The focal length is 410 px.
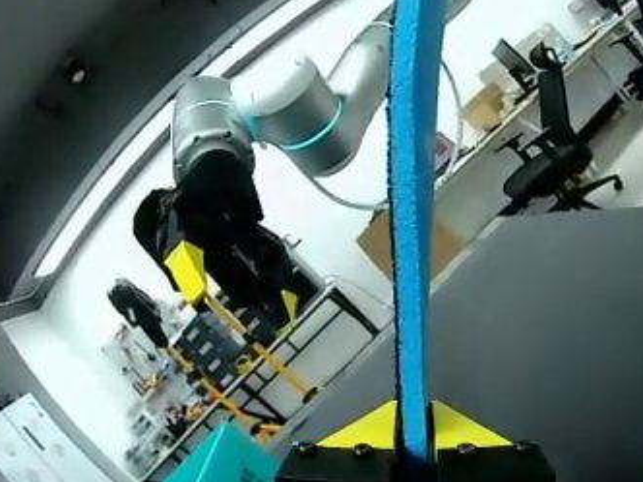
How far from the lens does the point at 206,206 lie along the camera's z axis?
14.16 inches

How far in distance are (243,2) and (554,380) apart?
333.5 cm

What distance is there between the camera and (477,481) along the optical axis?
0.219ft

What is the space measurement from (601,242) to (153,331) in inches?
102.23

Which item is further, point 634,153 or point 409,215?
point 634,153

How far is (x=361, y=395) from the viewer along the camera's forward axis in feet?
2.367

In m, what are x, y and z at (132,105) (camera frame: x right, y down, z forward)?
(-1.539, -1.037, 2.870)

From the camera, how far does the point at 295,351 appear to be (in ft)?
10.686

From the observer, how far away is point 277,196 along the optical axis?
3175mm

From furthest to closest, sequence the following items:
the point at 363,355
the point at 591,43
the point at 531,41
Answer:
1. the point at 531,41
2. the point at 591,43
3. the point at 363,355

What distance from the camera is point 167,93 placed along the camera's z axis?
2.844 metres

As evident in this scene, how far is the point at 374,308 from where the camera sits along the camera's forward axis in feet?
10.340

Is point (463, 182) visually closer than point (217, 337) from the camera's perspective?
No

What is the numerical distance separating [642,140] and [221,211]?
3053 millimetres

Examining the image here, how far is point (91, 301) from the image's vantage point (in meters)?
3.262

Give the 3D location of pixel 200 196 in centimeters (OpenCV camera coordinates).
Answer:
(-11.1, -4.0, 36.0)

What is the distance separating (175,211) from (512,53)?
315.2 cm

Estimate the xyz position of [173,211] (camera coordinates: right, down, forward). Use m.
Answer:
(-0.119, -0.023, 0.311)

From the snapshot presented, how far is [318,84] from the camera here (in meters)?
0.478

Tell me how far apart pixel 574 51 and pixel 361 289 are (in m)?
2.855

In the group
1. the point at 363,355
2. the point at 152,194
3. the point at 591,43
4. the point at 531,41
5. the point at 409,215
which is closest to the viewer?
the point at 409,215

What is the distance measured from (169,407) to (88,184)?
191.4cm

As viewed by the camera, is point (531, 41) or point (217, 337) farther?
point (531, 41)
